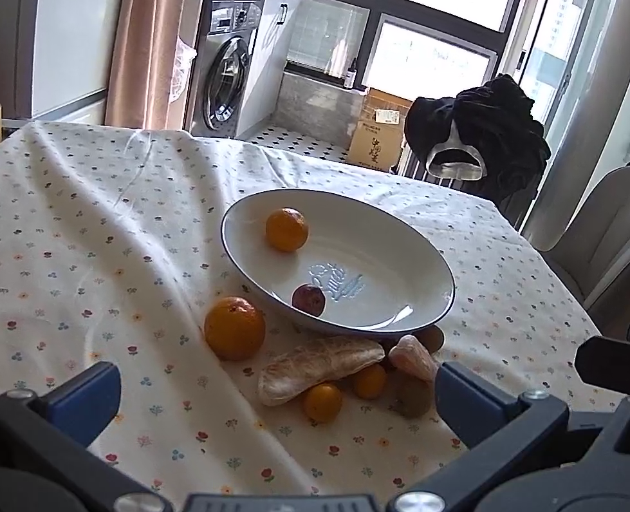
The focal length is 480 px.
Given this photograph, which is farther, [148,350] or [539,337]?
[539,337]

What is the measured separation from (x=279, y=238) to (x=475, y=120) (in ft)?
3.58

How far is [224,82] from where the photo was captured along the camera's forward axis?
1960 millimetres

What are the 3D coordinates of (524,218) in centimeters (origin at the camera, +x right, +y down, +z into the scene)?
(69.8, -12.4, 148.6)

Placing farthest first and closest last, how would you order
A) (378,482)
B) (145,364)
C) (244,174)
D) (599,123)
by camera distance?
(599,123) > (244,174) > (145,364) > (378,482)

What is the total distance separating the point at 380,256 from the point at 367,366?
17.6 cm

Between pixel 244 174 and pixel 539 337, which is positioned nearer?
pixel 539 337

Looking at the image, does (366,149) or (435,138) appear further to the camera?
(366,149)

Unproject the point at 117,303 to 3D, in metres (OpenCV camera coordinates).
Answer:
(-0.148, 0.036, 0.337)

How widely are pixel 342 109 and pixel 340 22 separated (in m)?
0.58

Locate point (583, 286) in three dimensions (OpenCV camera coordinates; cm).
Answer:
(78.3, 9.0, 123.5)

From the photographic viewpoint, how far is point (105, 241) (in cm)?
38.3

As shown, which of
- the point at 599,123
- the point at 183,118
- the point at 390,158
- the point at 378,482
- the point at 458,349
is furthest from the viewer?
the point at 390,158

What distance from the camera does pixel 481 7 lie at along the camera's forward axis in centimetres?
250.8

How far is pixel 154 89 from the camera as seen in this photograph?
1.35 m

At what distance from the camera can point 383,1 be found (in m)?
2.62

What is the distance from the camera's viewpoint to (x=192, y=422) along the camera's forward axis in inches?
10.80

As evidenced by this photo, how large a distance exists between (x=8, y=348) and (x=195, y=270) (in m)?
0.17

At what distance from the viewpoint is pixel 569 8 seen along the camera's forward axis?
6.103ft

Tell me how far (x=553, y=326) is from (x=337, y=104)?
2.70m

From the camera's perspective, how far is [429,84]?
287.2cm

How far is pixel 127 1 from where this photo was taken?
109.8cm

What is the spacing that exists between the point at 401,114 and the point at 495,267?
2.20 metres
